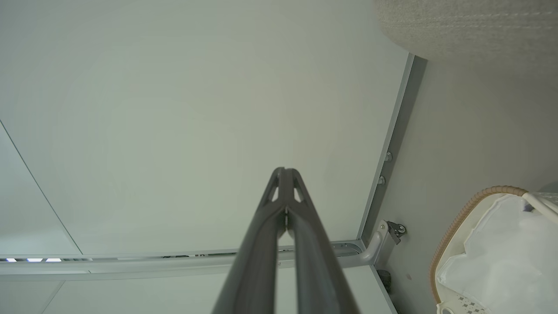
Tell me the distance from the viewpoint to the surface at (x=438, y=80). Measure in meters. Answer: Approximately 0.59 meters
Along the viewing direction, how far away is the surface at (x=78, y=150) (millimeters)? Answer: Approximately 646 millimeters
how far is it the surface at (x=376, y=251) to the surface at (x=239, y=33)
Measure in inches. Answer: Approximately 33 inches
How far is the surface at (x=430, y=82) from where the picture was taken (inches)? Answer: Approximately 24 inches
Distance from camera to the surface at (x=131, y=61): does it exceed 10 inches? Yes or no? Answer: Yes
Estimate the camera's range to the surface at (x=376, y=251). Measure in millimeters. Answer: Approximately 784 millimeters
